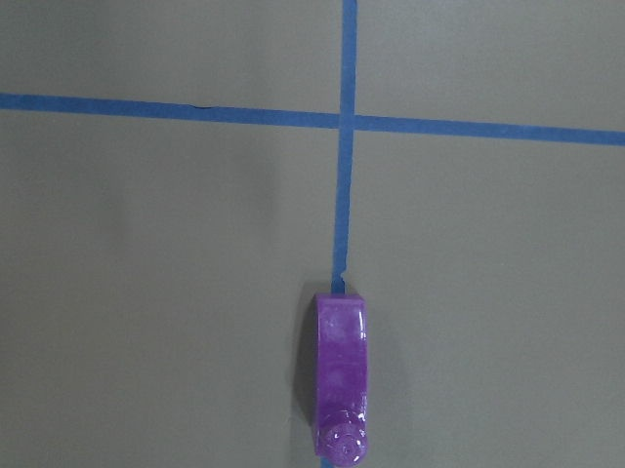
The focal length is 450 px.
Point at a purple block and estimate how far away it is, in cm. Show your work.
Pixel: (342, 314)
Endpoints: (316, 380), (366, 380)
Size in the image = 366 - 316 = 50 px
Actual size: about 3.1 cm
Distance from the camera = focal length * actual size / size in the image = 450 * 3.1 / 50 = 27.9 cm
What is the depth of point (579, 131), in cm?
31.8
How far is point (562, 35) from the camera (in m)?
0.313
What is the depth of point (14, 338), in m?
0.296
